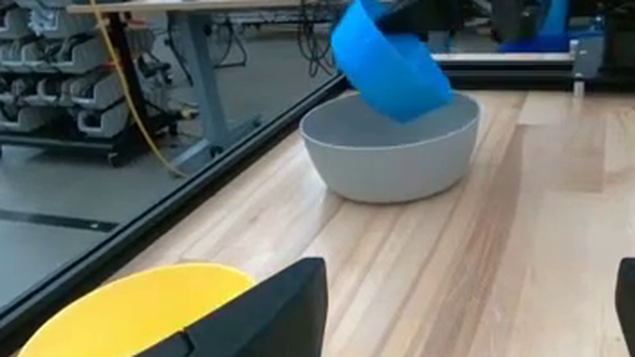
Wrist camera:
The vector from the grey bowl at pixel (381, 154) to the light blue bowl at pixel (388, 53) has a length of 7.8 centimeters.
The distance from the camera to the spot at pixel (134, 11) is 240.6 centimeters.
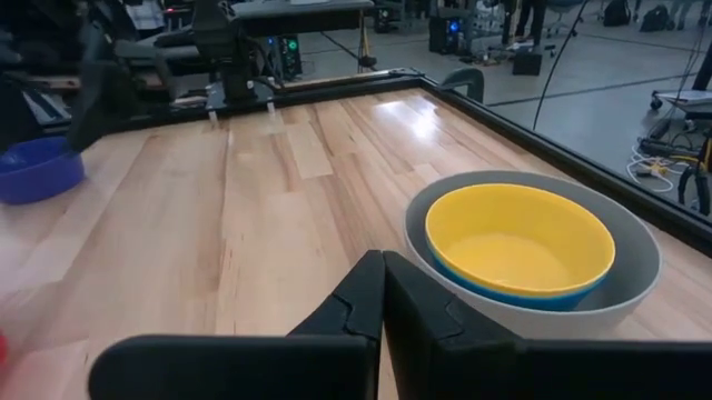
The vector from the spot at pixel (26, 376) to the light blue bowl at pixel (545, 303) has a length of 33.9 centimeters.
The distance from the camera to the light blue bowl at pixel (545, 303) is 20.5 centimeters.
